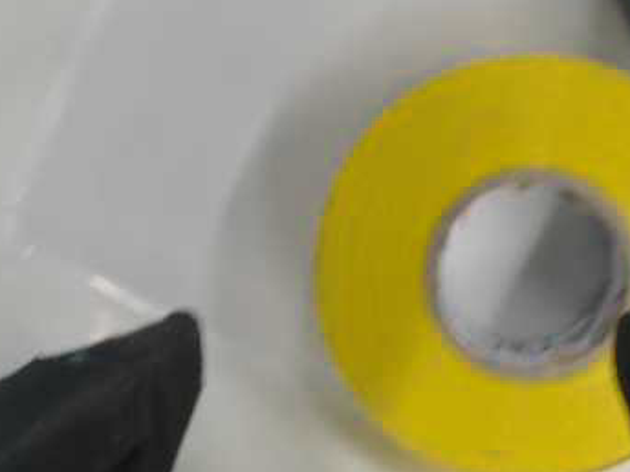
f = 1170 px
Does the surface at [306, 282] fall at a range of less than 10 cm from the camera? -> no
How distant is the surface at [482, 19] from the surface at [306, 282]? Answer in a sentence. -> It's about 5.9 cm.
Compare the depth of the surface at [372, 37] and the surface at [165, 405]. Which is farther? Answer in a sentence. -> The surface at [372, 37] is the more distant one.
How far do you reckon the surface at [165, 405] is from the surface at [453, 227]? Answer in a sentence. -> The distance is about 6.8 cm.
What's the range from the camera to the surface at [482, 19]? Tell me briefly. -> Estimated at 21.5 cm.
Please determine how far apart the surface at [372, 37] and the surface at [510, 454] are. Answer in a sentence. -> It comes to 8.0 cm.
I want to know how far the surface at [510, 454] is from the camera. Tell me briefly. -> 19.8 cm or so.
